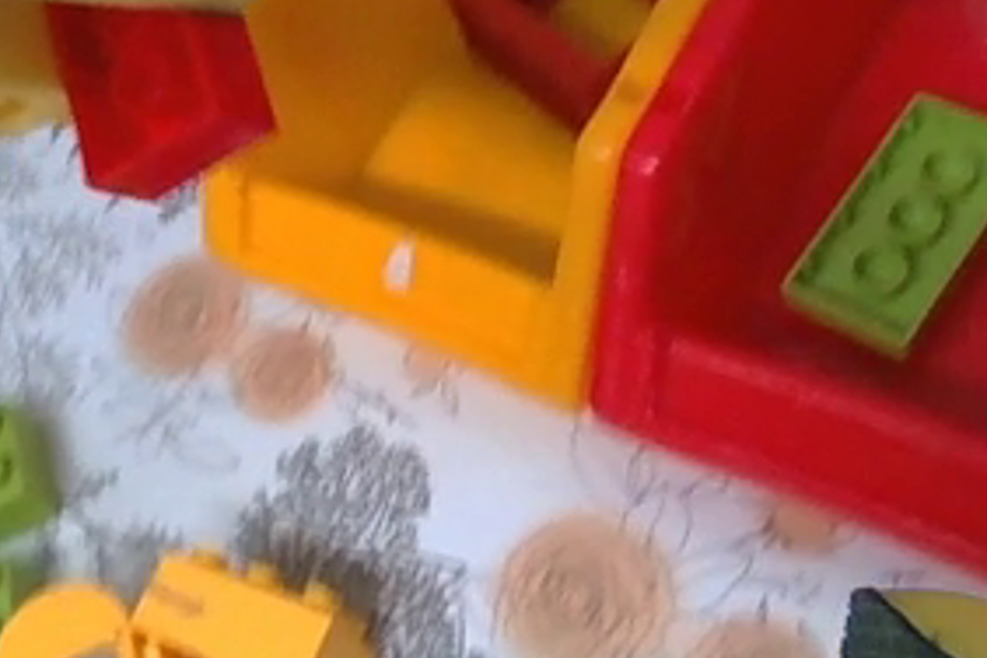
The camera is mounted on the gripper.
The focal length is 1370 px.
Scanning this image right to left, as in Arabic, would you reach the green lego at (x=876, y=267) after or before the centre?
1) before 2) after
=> 1
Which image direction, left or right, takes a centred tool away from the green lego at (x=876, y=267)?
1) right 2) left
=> 2
